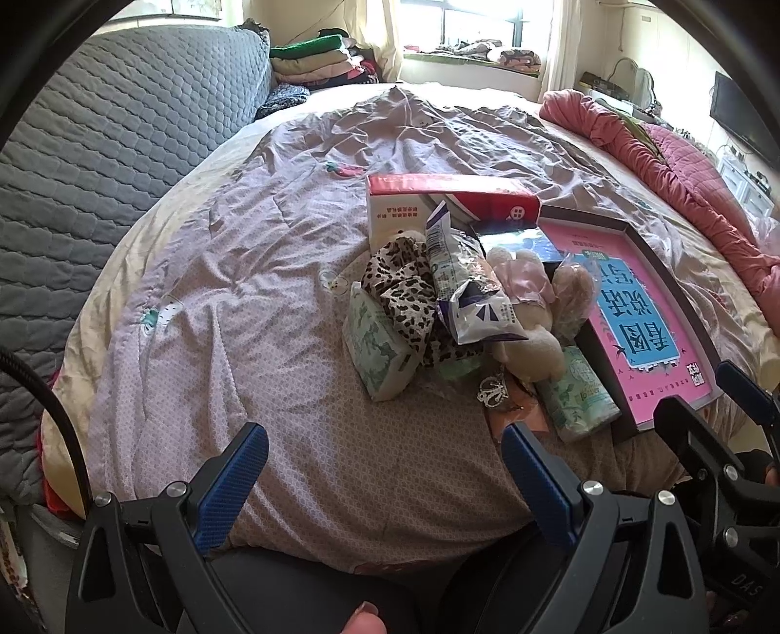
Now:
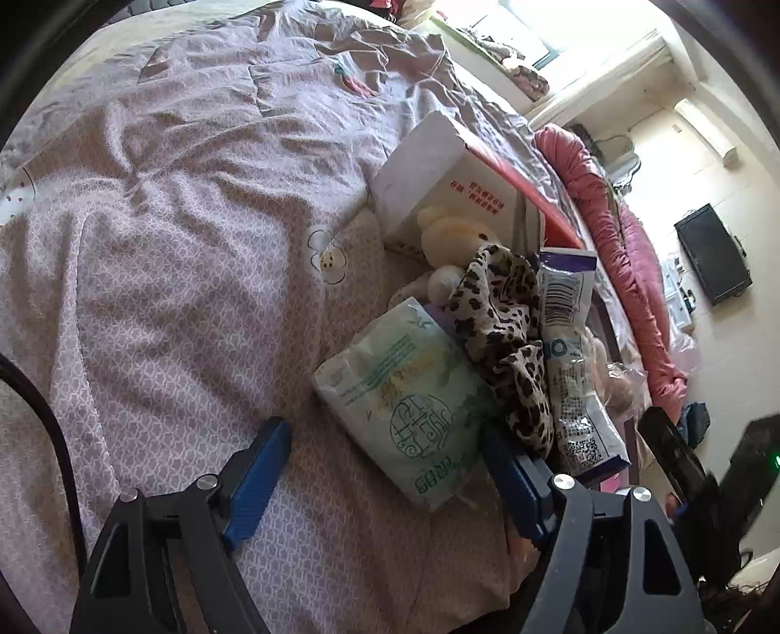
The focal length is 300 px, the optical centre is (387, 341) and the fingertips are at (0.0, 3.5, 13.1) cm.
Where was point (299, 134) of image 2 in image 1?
[312, 229]
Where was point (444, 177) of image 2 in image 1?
[371, 215]
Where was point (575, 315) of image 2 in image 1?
[444, 245]
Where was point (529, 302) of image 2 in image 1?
[419, 256]
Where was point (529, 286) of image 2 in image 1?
[417, 248]
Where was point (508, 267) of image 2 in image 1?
[397, 247]
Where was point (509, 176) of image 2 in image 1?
[408, 191]
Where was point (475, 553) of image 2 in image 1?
[455, 433]
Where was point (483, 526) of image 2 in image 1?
[462, 414]
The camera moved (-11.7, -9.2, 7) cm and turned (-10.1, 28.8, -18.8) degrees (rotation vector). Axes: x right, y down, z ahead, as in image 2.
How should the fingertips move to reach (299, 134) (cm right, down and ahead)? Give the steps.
Same point in image 1: (312, 229)
Lens distortion: too large to triangulate
Depth by eye: about 16.5 cm
Right of the camera: about -6.1 cm
Down from the camera: about -14.3 cm
Offset = (right, down, depth) - fingertips = (-6.1, -14.3, 16.5) - (0.0, 3.5, 13.1) = (-6.1, -17.8, 3.4) cm
Would the fingertips close on that exact spot? no
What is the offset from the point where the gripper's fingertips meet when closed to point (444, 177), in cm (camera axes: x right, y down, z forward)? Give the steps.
Same point in image 1: (371, 215)
Lens distortion: large, but it has little effect on this depth
Without the rotation = (371, 215) rotated by (10.1, -28.8, 18.8) degrees = (260, 97)
Shift in x = 260 - 444 = -184 px
Pixels from centre = 260 - 387 = -127 px
Depth = (focal length * move right - pixels from centre * move ahead) / shift = (300 * (-11.7) - (-127) * 7) / (-184) = (-3510 - (-889)) / (-184) = -2621 / (-184) = 14.2 cm
Right of the camera: about 3.1 cm
Down from the camera: about -8.8 cm
Offset = (right, down, depth) - fingertips = (3.1, -8.8, 14.2) - (0.0, 3.5, 13.1) = (3.1, -12.3, 1.1) cm
Would the fingertips close on that exact spot? no
